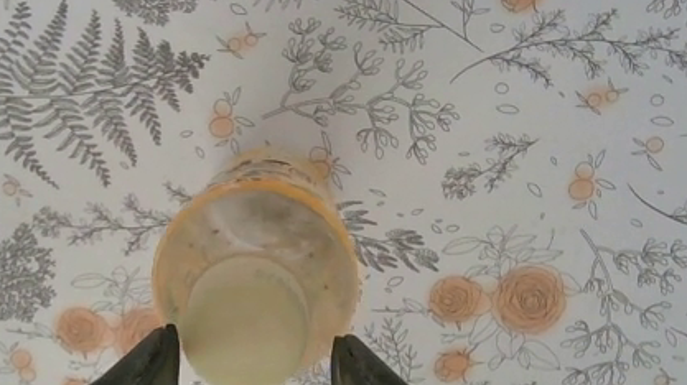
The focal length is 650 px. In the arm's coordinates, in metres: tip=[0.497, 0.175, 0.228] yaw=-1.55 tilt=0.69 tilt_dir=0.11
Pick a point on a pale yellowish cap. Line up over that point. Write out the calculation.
Pale yellowish cap: pixel (246, 321)
Where the gripper would land: (256, 336)
Offset right in the image ≈ -0.003 m
Offset up in the image ≈ 0.003 m
Image right, in the arm's axes = (cos(yaw), sin(yaw)) = (cos(-1.55), sin(-1.55)) = (0.021, -1.000)
Image up, in the arm's axes = (-sin(yaw), cos(yaw)) = (1.000, 0.021)
Move = offset right * image right + offset up * image up = -0.003 * (0.021, -1.000) + 0.003 * (1.000, 0.021) = (0.003, 0.003) m
Target = tip + move = (0.497, 0.175) + (0.003, 0.003) = (0.500, 0.178) m
Length of the move = sqrt(0.003^2 + 0.003^2) = 0.004 m
Lined up already (within 0.02 m)? 0.004 < 0.02, so yes
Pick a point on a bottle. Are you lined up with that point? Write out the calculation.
Bottle: pixel (256, 283)
Where the gripper would land: (256, 336)
Offset right in the image ≈ -0.001 m
Offset up in the image ≈ 0.012 m
Image right, in the arm's axes = (cos(yaw), sin(yaw)) = (cos(-1.55), sin(-1.55)) = (0.021, -1.000)
Image up, in the arm's axes = (-sin(yaw), cos(yaw)) = (1.000, 0.021)
Move = offset right * image right + offset up * image up = -0.001 * (0.021, -1.000) + 0.012 * (1.000, 0.021) = (0.012, 0.001) m
Target = tip + move = (0.497, 0.175) + (0.012, 0.001) = (0.509, 0.176) m
Length of the move = sqrt(0.012^2 + 0.001^2) = 0.012 m
Lined up (within 0.02 m)? 0.012 < 0.02, so yes
